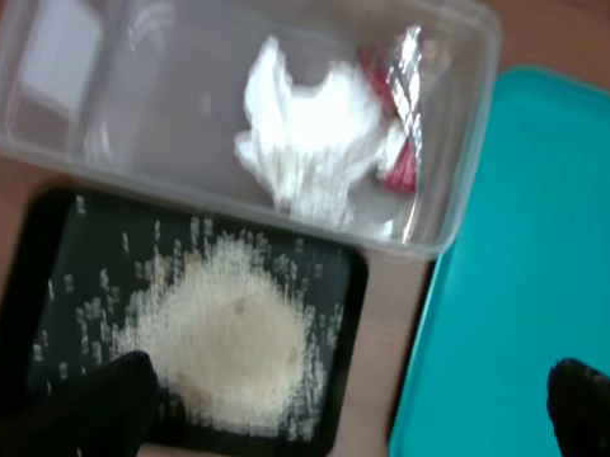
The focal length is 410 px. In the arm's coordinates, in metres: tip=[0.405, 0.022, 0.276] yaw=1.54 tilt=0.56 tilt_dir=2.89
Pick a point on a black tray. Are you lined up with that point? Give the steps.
Black tray: at (78, 221)
Where the gripper would land: (310, 295)
Offset right in the picture ~ -0.198 m
Offset up in the picture ~ 0.062 m
Picture right, in the arm's axes = (cos(yaw), sin(yaw)) = (cos(1.54), sin(1.54)) = (0.031, 1.000)
Picture up, in the arm's axes = (-sin(yaw), cos(yaw)) = (-1.000, 0.031)
Move = offset right * picture right + offset up * picture up = -0.198 * (0.031, 1.000) + 0.062 * (-1.000, 0.031) = (-0.068, -0.196) m
New position = tip + move = (0.405, 0.022) + (-0.068, -0.196) = (0.337, -0.174) m
Length of the move = sqrt((-0.068)**2 + (-0.196)**2) = 0.207 m
Lined up (within 0.02 m)? 0.207 >= 0.02, so no
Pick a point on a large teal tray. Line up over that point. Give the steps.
Large teal tray: at (589, 268)
Where the gripper would land: (310, 295)
Offset right in the picture ~ 0.272 m
Offset up in the picture ~ 0.026 m
Picture right, in the arm's axes = (cos(yaw), sin(yaw)) = (cos(1.54), sin(1.54)) = (0.031, 1.000)
Picture up, in the arm's axes = (-sin(yaw), cos(yaw)) = (-1.000, 0.031)
Move = offset right * picture right + offset up * picture up = 0.272 * (0.031, 1.000) + 0.026 * (-1.000, 0.031) = (-0.018, 0.273) m
New position = tip + move = (0.405, 0.022) + (-0.018, 0.273) = (0.387, 0.295) m
Length of the move = sqrt((-0.018)**2 + 0.273**2) = 0.274 m
Lined up to begin with (within 0.02 m)? 0.274 >= 0.02, so no
